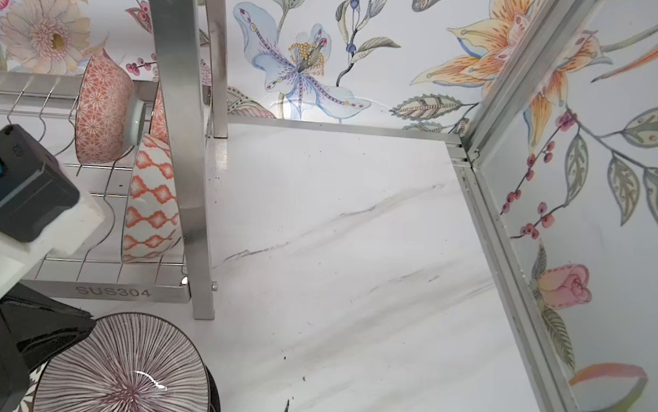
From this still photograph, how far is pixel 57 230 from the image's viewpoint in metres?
0.134

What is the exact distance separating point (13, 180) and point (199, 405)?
18.9 cm

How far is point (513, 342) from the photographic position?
41.7cm

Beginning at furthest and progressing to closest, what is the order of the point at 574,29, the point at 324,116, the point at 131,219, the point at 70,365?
the point at 324,116, the point at 574,29, the point at 131,219, the point at 70,365

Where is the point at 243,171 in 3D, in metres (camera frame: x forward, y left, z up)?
(0.484, 0.119, 0.043)

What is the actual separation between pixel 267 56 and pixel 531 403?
0.500 metres

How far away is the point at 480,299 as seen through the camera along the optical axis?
1.448ft

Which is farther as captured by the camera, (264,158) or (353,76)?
(353,76)

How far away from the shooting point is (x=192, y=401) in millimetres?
240

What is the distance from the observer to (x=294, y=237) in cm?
43.8

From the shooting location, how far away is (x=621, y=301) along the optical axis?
0.418 m

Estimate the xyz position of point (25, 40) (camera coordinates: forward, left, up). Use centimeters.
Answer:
(46.6, 43.7, 22.7)

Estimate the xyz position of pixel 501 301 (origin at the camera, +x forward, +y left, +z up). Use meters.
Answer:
(0.453, -0.186, -0.102)

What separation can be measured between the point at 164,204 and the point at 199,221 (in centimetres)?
6.7

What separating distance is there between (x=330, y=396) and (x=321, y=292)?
0.102 metres

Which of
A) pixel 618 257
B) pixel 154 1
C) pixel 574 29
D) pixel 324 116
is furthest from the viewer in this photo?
pixel 324 116

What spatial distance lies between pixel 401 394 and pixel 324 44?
1.408ft

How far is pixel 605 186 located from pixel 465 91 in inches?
8.96

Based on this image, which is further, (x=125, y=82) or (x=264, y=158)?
(x=264, y=158)

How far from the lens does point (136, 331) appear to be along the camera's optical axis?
0.250 meters

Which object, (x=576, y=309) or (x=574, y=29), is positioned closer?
(x=576, y=309)

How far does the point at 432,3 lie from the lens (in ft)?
1.696

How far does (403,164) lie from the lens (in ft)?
1.828
